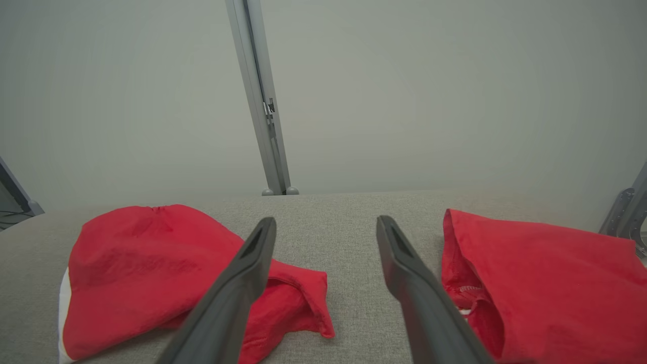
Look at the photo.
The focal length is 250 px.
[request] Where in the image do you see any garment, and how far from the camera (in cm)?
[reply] column 151, row 273, 23.8 cm
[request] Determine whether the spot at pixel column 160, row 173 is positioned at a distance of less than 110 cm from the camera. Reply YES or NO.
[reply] YES
